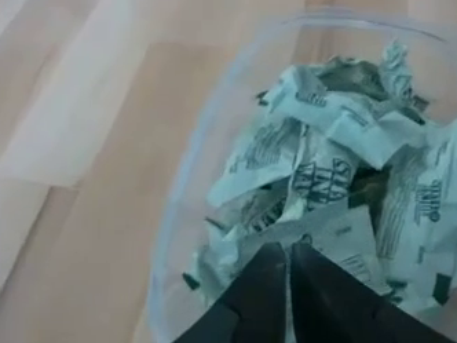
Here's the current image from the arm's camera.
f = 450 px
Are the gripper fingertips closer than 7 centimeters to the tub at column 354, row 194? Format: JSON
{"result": true}
